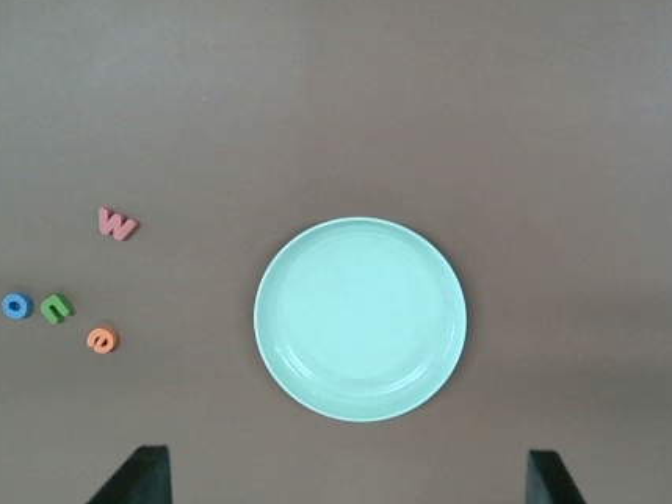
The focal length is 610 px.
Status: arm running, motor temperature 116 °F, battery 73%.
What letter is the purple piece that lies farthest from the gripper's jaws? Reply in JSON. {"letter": "w", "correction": "The piece is pink, not purple."}
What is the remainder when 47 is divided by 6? The remainder is 5
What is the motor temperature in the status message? The motor temperature is 116 °F.
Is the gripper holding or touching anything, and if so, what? No, nothing
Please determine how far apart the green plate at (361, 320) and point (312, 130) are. 18.5 cm
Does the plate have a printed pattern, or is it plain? The plate is plain, with a smooth, glossy surface.
